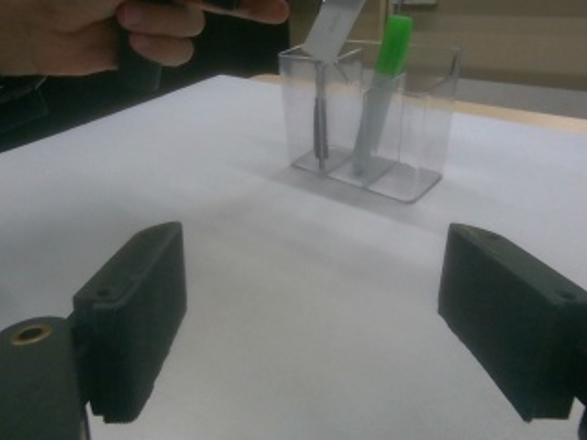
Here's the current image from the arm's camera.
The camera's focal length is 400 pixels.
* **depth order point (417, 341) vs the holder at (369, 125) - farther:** The holder at (369, 125).
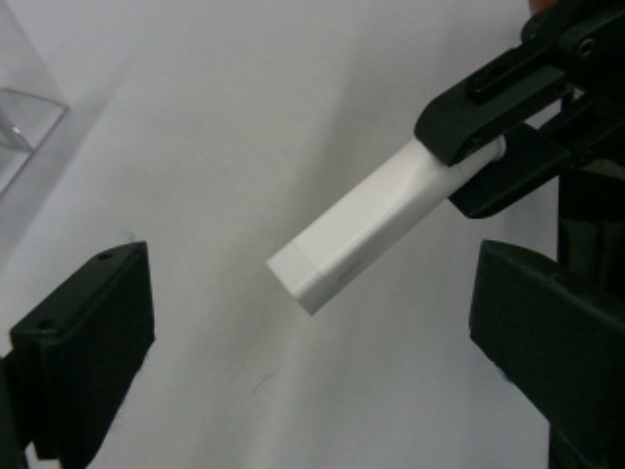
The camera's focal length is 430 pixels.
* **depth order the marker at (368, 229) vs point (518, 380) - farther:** The marker at (368, 229).
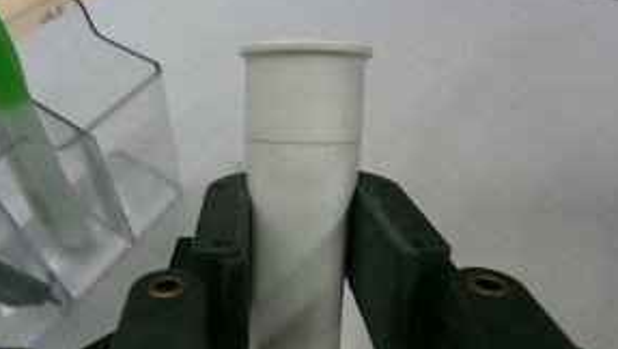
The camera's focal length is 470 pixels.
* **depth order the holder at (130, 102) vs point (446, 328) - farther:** The holder at (130, 102).
